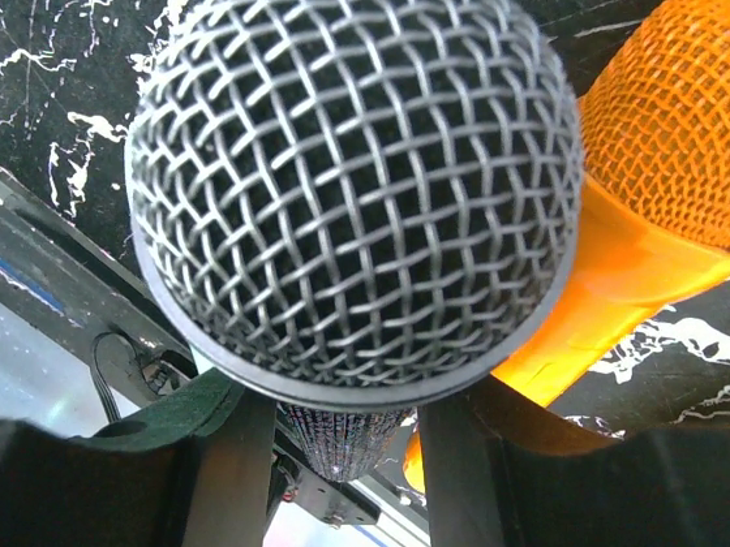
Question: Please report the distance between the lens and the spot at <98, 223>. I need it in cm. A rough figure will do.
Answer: 24

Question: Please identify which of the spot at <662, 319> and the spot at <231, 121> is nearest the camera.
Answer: spot at <231, 121>

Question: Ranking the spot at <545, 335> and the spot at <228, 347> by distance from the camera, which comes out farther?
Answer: spot at <545, 335>

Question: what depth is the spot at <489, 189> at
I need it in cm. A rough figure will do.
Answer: 7

